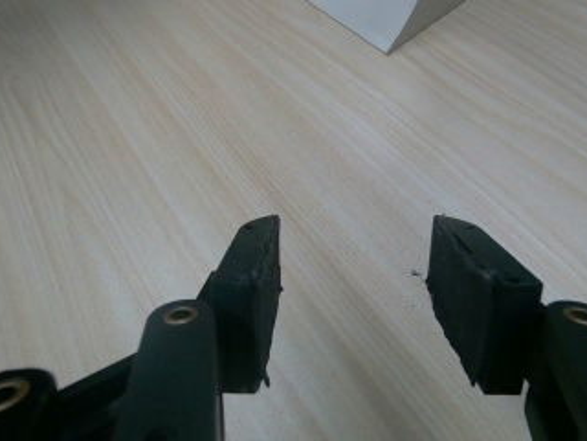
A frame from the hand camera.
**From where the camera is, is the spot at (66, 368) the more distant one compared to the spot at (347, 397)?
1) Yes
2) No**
1)

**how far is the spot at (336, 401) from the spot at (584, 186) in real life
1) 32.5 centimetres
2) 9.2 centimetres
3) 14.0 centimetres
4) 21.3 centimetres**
3)

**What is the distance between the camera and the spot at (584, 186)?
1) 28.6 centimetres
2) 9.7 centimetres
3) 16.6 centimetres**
3)

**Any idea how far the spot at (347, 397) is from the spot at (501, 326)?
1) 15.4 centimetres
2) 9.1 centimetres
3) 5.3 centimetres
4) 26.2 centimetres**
2)

